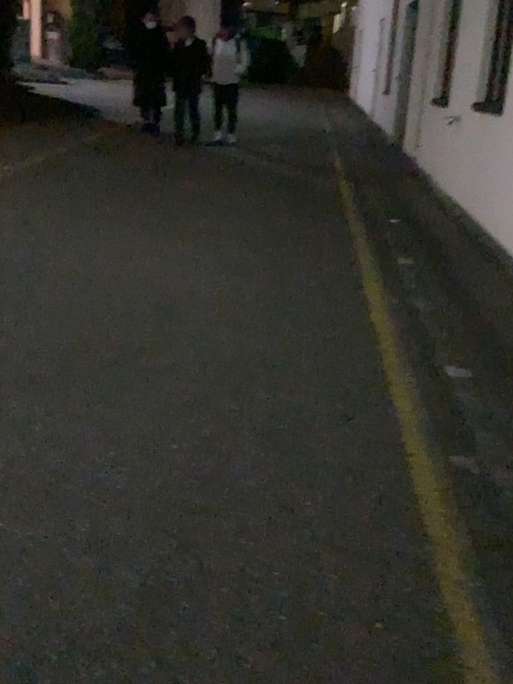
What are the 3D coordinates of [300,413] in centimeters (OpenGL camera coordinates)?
(18, -28, -350)

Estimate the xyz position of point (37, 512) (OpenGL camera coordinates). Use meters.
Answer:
(-0.64, -0.50, -2.64)

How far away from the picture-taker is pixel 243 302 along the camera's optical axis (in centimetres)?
482

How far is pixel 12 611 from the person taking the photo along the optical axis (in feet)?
7.23

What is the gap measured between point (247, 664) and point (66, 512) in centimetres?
82

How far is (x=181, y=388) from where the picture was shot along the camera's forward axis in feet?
12.0

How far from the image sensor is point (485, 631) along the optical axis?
2257 millimetres

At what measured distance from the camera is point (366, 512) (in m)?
2.80

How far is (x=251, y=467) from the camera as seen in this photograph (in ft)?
9.96

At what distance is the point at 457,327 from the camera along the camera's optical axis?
4607mm

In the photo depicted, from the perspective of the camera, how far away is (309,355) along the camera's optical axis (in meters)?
4.13

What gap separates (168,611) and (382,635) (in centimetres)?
54

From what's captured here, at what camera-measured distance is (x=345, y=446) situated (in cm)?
324

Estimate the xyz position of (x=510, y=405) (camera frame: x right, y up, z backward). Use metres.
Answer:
(1.07, -0.27, -3.64)
